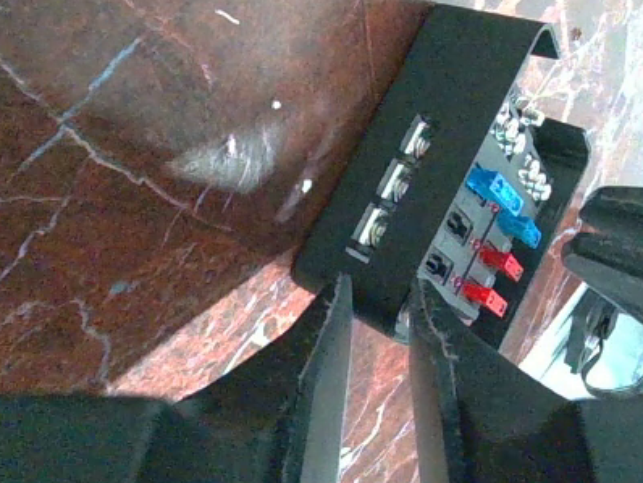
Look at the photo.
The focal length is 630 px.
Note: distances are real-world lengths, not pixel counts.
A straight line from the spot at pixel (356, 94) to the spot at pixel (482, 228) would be 5.5 centimetres long.
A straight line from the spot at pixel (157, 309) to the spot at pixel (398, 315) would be 5.2 centimetres long.
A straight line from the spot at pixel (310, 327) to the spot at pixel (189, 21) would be 5.8 centimetres long.
